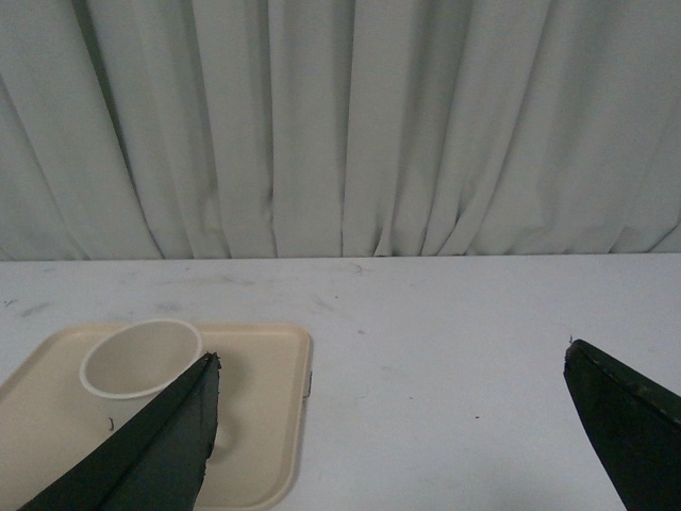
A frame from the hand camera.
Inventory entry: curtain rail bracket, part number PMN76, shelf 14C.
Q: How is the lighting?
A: Soft and fairly dim
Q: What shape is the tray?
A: Rectangular with rounded corners
Q: Estimate depth: the mug located at (142, 357). (Unit: millimeters)
A: approx. 395 mm
Q: Based on this wrist cam shot, is the mug located at (142, 357) left of where the TCP is now? Answer yes or no.
A: yes
Q: How much space is there between your fingertips and the spot located at (266, 404), in millimeters?
A: approx. 346 mm
Q: Wrist camera view: which way, up or down, to aim the gripper at the mug located at (142, 357)?
A: down
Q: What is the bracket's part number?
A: The bracket's part number is PMN76.
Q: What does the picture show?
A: A white cup sits on a beige tray on a scuffed white table, with a pale curtain behind and dark gripper fingers at the lower edges.
